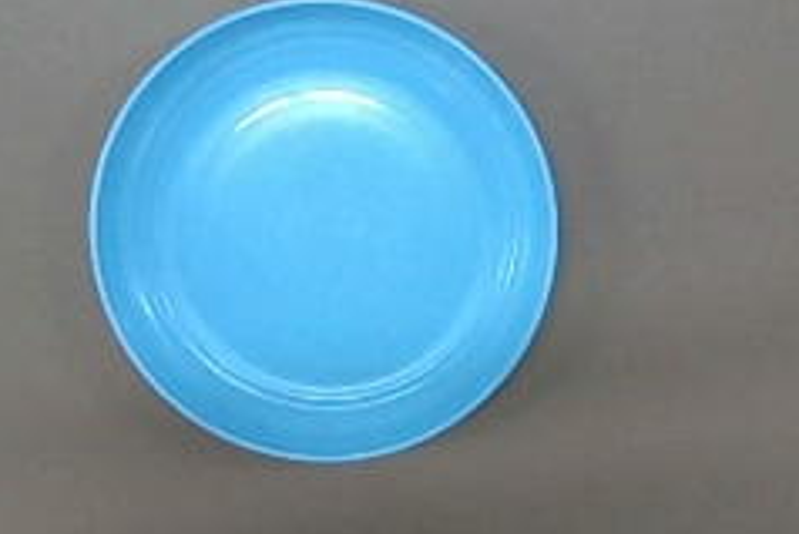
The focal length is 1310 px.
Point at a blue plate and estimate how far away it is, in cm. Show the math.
Pixel: (323, 223)
Edges: (92, 228), (555, 228)
Apparent size = 555 - 92 = 463 px
Physical size: about 19.5 cm
Depth = focal length * physical size / apparent size = 1310 * 19.5 / 463 = 55.2 cm
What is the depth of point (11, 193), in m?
0.569
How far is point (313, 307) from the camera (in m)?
0.573
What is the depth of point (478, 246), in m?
0.569
